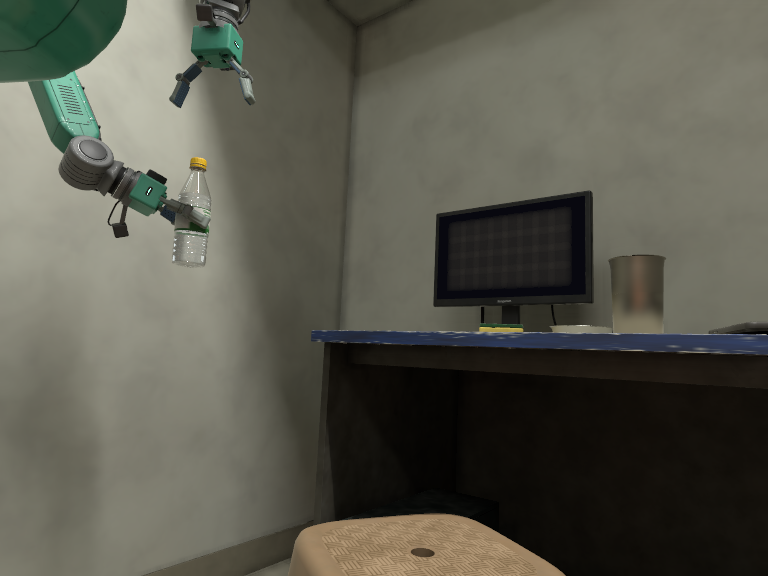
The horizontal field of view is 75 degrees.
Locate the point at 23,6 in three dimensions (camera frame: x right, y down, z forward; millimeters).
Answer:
(-350, -274, 489)

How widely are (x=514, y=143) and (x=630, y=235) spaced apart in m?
0.489

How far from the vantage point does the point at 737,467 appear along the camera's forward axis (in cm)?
113.3

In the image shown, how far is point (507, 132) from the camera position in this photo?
66.03 inches

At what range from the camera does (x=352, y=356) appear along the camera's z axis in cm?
115.8

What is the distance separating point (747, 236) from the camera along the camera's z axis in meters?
1.242

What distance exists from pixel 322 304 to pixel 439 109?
852mm

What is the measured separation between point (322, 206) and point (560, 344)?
1345 millimetres

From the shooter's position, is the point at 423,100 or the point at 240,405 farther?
the point at 423,100

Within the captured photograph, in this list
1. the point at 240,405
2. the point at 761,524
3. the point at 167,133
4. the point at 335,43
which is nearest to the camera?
the point at 761,524

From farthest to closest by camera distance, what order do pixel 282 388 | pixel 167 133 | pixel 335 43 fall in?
1. pixel 335 43
2. pixel 282 388
3. pixel 167 133

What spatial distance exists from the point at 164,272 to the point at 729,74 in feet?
5.297

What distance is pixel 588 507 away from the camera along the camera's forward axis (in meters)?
1.307

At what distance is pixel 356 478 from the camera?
1173 millimetres

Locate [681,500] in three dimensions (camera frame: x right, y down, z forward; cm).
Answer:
(70.3, 50.2, 118.8)

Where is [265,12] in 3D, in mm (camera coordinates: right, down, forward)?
(-418, -971, 1771)

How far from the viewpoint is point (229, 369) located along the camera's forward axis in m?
1.589

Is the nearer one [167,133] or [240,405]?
[167,133]

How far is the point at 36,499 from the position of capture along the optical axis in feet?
3.796

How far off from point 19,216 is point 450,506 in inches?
47.72

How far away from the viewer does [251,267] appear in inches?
65.92

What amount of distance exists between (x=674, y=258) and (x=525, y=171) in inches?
20.45
